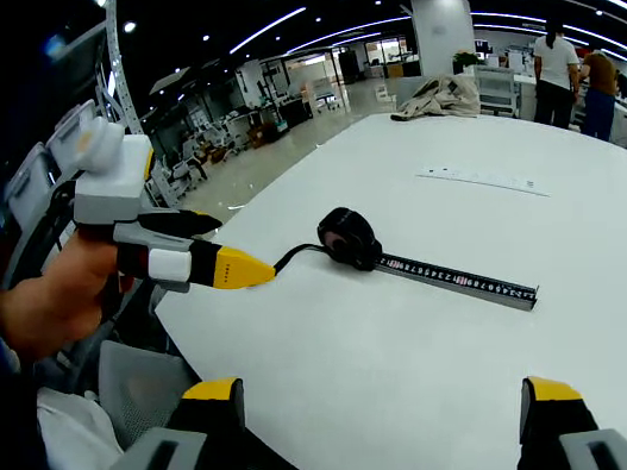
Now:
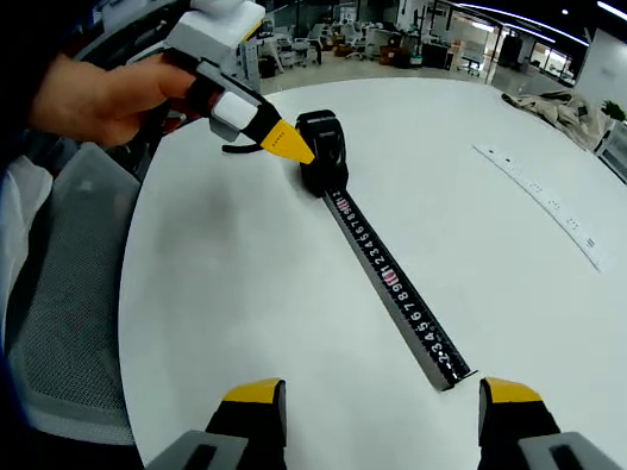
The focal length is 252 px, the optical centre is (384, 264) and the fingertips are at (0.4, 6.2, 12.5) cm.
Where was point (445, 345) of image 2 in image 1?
[515, 288]
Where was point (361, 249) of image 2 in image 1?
[432, 278]
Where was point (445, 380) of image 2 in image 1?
[529, 301]
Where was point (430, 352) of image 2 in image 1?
[512, 296]
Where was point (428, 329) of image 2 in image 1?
[501, 287]
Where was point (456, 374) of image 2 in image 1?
[531, 295]
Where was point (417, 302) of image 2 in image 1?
[485, 281]
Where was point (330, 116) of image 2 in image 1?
[347, 211]
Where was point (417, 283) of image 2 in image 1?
[477, 271]
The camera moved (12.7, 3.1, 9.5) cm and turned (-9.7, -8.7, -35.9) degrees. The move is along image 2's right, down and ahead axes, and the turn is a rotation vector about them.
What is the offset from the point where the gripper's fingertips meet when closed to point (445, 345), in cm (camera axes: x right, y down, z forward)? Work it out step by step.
In image 1: (515, 288)
Lens distortion: too large to triangulate
Depth by eye ≈ 18.0 cm
Right of the camera ≈ 4.6 cm
Down from the camera ≈ 6.1 cm
Offset = (right, down, depth) - fingertips = (4.6, 6.1, 18.0) - (0.4, 6.2, 12.5) = (4.2, -0.1, 5.5) cm
Would the fingertips close on that exact spot? no
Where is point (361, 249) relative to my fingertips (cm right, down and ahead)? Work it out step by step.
In image 1: (432, 278)
Lens distortion: small
Without the rotation = (432, 278) rotated by (9.7, 8.7, 35.9) degrees = (465, 276)
Parallax in x = 465 - 361 = 104 px
Pixels from centre = 465 - 384 = 81 px
Depth = (focal length · move right - pixels from centre · move ahead) / parallax = (252 · 12.7 - 81 · 9.5) / 104 = (3200.4 - 769.5) / 104 = 2430.9 / 104 = 23.4 cm
Right of the camera = (x - centre x) · depth / focal length = (361 - 384) · 23.4 / 252 = -2.1 cm
Down from the camera = (y - centre y) · depth / focal length = (249 - 264) · 23.4 / 252 = -1.4 cm
Offset = (right, down, depth) - fingertips = (-2.1, -1.4, 23.4) - (0.4, 6.2, 12.5) = (-2.5, -7.6, 10.9) cm
Would the fingertips close on that exact spot? no
